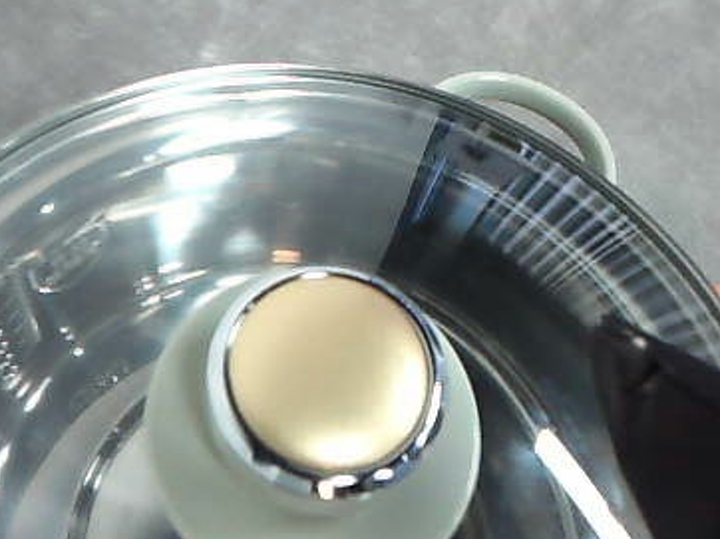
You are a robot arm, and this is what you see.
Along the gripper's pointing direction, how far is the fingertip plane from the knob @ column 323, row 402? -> About 27 mm.
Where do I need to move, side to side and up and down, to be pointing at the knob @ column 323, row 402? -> 6 mm to the right and 28 mm down.
